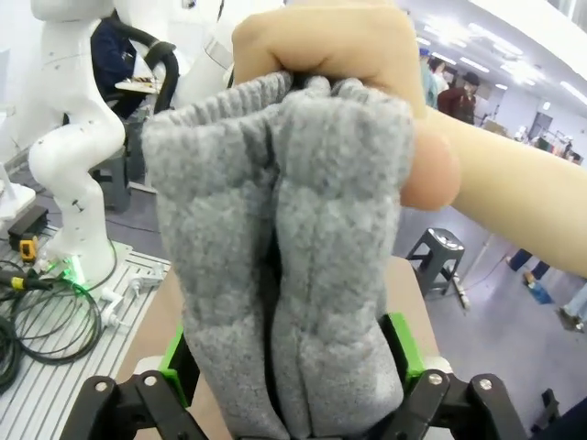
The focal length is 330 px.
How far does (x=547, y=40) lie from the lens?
9.442ft

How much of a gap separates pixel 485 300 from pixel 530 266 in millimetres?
1249

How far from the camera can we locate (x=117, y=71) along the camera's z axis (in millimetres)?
2008

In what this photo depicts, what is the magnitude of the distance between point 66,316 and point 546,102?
22.955ft

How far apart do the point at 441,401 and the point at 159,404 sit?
0.084 metres

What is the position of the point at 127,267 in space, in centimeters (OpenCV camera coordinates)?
(-44.2, 10.5, 80.3)

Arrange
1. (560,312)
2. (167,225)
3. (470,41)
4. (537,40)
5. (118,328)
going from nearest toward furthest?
(167,225) < (118,328) < (560,312) < (537,40) < (470,41)

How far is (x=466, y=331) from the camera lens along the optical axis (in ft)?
6.538

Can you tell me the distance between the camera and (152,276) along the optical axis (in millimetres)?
786

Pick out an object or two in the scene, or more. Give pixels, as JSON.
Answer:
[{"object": "cloth", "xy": [274, 230]}]

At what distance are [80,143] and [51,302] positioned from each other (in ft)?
1.256

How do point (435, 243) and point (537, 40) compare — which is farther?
point (537, 40)

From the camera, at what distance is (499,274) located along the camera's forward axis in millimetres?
2729

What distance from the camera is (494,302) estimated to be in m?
2.339

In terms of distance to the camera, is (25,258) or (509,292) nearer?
(25,258)

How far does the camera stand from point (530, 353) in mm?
1885

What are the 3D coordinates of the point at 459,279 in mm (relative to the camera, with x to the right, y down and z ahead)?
(1301, 405, 2369)

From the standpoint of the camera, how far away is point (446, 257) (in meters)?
2.060
